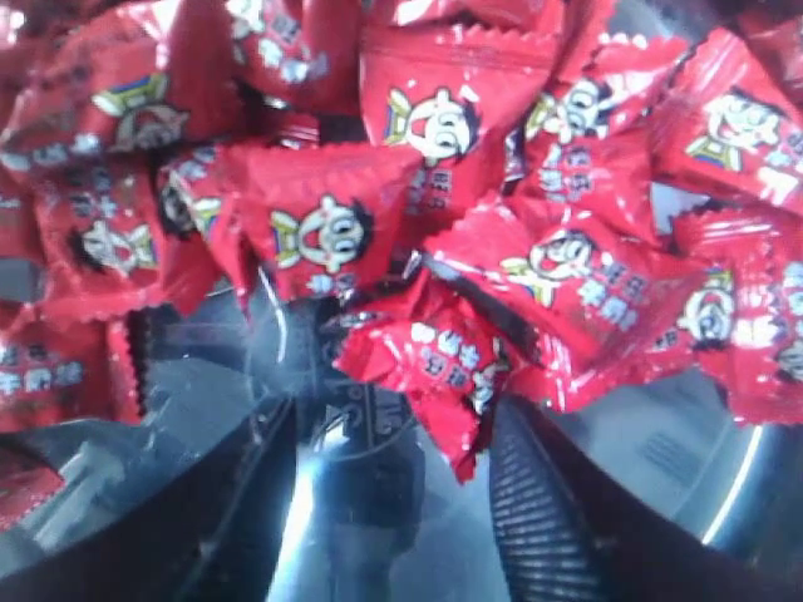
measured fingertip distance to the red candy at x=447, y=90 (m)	0.07
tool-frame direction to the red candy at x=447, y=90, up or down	up
